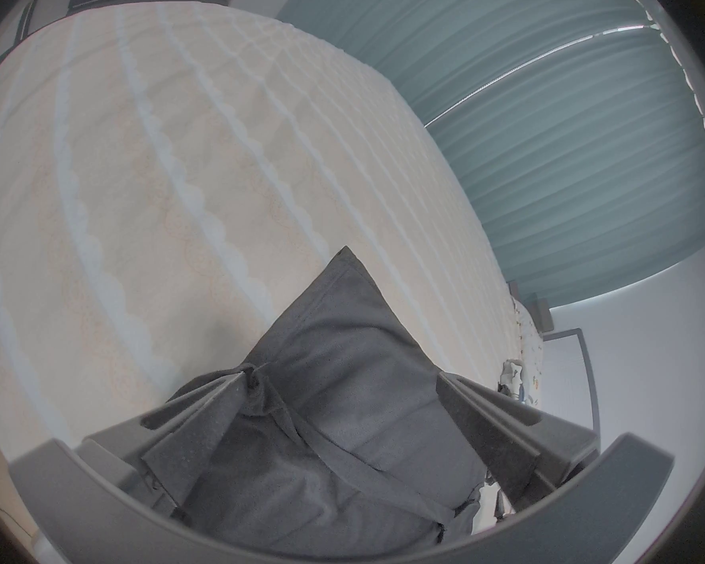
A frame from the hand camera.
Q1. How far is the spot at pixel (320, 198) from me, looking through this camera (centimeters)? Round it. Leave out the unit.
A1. 21

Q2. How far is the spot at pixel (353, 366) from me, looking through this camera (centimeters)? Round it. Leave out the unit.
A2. 16

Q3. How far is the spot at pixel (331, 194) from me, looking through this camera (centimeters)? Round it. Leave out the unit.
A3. 22

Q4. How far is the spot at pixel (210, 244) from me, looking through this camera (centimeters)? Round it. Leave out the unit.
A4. 12

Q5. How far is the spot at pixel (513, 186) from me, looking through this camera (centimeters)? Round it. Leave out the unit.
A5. 110

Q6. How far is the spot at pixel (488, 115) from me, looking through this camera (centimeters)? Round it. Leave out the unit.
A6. 92

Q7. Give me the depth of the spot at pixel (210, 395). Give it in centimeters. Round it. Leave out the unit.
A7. 6

